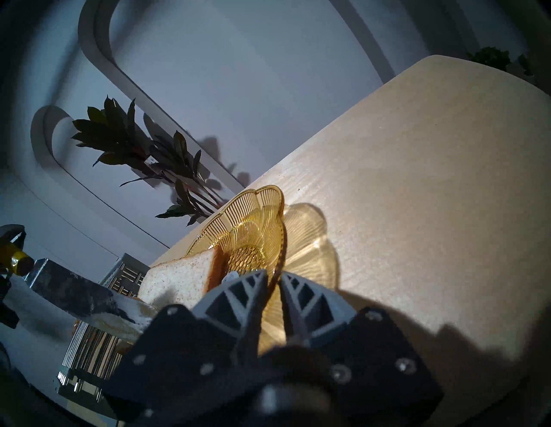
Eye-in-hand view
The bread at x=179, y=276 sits 20.8 cm from the camera.
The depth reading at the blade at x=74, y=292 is 12.9 cm.
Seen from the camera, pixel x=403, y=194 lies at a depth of 14.2 cm.
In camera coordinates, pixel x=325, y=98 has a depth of 125.0 cm.
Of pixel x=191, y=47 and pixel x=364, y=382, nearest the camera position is pixel x=364, y=382.
